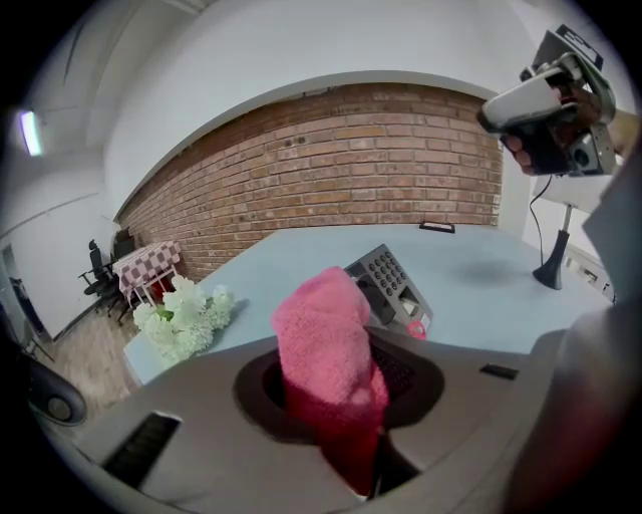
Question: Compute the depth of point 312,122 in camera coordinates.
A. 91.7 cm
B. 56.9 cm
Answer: B.

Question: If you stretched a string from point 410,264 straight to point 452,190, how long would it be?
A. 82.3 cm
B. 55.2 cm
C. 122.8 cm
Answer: B.

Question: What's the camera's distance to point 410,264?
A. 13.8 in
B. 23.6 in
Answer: A.

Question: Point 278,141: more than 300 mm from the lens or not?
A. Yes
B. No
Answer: A.

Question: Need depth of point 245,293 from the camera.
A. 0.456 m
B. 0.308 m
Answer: B.

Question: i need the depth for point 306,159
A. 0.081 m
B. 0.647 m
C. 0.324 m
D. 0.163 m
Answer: B.

